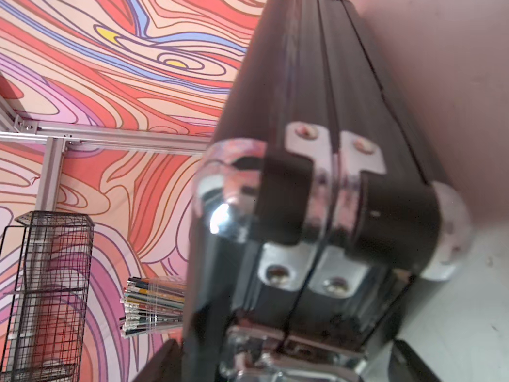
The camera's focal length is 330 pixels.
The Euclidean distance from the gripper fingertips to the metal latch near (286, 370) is 0.9 cm.
